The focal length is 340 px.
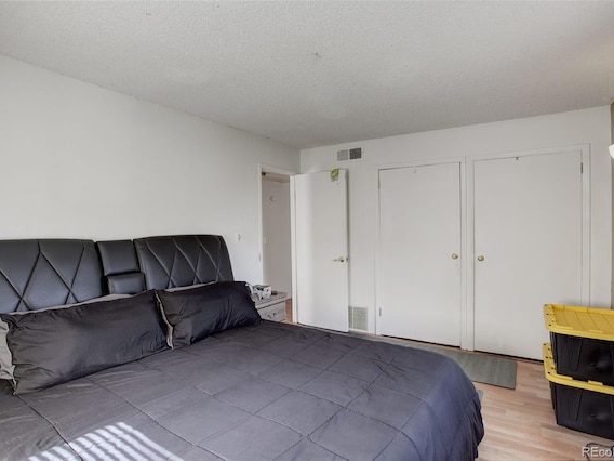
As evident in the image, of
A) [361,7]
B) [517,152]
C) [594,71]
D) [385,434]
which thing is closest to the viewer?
[385,434]

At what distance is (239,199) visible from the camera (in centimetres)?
356

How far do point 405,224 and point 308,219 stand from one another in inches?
48.8

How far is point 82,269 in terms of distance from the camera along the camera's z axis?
2.12 meters

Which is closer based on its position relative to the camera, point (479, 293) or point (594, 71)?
point (594, 71)

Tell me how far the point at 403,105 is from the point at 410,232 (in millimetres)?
1516

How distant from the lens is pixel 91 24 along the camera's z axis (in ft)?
5.52

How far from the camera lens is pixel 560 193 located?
3168mm

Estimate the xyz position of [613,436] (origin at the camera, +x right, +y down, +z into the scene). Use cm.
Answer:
(190, 128, 209)

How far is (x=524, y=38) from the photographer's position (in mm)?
1851

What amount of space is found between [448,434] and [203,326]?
1.49 m

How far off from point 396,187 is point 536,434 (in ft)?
8.49

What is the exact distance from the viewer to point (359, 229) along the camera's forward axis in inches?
166

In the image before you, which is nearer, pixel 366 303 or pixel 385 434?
pixel 385 434

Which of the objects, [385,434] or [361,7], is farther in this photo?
[361,7]

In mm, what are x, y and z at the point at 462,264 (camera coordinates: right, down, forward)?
(1659, 364, 3597)

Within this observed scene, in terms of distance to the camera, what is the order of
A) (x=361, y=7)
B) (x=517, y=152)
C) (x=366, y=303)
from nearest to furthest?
(x=361, y=7)
(x=517, y=152)
(x=366, y=303)

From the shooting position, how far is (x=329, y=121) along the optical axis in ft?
11.0

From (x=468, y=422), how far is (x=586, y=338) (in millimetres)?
1076

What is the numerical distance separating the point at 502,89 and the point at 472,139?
101cm

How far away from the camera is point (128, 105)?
8.46ft

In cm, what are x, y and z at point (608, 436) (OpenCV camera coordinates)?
(188, 129, 211)

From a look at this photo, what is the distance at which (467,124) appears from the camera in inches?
138
